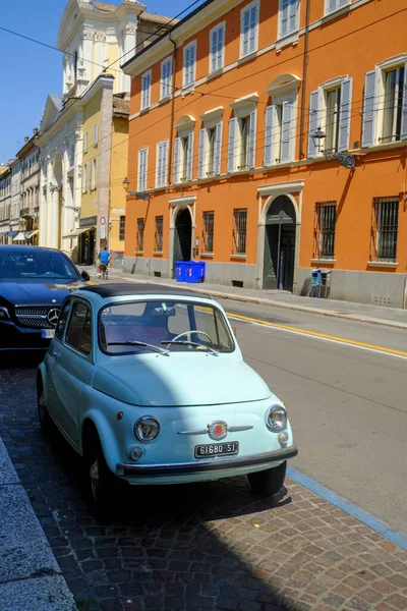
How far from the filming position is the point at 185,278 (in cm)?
3184

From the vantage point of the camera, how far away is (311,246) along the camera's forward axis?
79.2 ft

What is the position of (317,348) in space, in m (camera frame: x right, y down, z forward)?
(2.08, 0.79, 11.74)

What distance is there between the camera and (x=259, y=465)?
13.8 ft

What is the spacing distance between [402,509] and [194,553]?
1622 mm

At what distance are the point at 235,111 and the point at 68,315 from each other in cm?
2514

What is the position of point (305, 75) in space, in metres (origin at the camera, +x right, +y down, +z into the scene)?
(3.85, -8.65, 24.34)

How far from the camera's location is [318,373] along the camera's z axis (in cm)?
936

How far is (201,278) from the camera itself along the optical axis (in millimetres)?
31531

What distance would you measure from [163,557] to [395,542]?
4.67 ft

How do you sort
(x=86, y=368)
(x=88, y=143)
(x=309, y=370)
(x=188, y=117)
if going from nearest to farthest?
(x=86, y=368) < (x=309, y=370) < (x=188, y=117) < (x=88, y=143)

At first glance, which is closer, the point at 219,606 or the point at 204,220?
the point at 219,606

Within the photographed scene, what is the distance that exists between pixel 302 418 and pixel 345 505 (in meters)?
2.33

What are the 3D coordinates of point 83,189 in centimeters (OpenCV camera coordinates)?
(-985, -952, 5325)

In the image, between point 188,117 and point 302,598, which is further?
point 188,117

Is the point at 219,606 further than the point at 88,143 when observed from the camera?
No

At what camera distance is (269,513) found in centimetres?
439

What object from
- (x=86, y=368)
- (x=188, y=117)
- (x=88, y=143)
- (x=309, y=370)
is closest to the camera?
(x=86, y=368)

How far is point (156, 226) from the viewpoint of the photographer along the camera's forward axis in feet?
123

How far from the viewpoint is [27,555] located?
357 centimetres

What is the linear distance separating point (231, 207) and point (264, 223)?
291cm

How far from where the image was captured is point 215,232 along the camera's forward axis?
30.9 meters

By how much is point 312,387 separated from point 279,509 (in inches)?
159
